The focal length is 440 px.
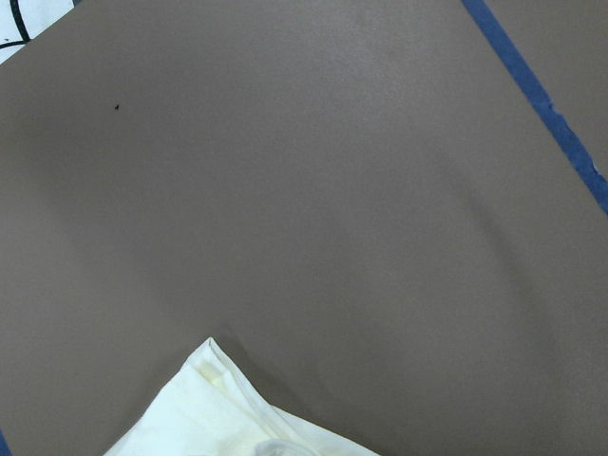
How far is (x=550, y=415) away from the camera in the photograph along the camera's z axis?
233 millimetres

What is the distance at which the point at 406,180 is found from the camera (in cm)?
25.3

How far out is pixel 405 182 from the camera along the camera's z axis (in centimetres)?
25.3

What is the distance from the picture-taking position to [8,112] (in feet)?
1.01

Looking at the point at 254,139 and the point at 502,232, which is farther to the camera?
the point at 254,139

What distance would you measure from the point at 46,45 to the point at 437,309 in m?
0.31

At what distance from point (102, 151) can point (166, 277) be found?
9.5 cm

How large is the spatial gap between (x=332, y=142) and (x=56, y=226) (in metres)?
0.19

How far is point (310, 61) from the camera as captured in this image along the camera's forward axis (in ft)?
0.88

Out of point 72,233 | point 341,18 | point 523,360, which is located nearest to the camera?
point 523,360

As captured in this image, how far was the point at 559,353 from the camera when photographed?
233 mm

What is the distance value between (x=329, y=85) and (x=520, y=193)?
125mm

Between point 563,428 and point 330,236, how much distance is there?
16.1 cm

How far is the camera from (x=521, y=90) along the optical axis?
24.3cm

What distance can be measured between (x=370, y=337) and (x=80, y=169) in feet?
0.71

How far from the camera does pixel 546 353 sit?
234mm

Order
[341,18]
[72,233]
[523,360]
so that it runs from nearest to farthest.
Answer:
[523,360] → [341,18] → [72,233]

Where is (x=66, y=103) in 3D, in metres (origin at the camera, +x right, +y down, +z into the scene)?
(-0.162, -0.084, 0.298)

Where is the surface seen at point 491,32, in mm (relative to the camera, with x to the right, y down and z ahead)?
(105, -109, 247)

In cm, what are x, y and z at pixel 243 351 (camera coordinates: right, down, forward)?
(-3.7, 7.6, 26.7)

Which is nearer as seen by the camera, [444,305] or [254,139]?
[444,305]

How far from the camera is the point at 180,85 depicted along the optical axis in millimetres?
282

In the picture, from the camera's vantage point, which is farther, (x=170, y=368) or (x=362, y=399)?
(x=170, y=368)
